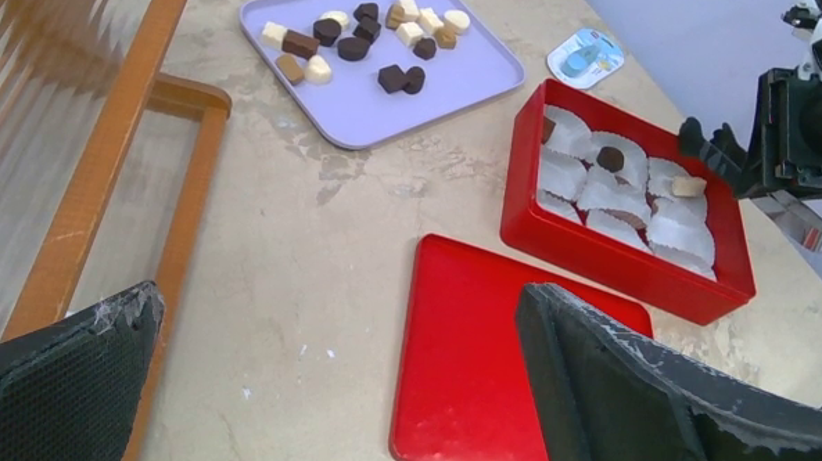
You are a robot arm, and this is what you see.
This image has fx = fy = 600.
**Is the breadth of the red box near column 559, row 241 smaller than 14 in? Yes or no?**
yes

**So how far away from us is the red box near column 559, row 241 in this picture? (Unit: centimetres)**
Its depth is about 56.0 cm.

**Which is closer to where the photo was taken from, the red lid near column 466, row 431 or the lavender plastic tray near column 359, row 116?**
The red lid, by the look of it.

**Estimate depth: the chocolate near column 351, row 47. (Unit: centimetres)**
It's roughly 66.0 cm from the lens.

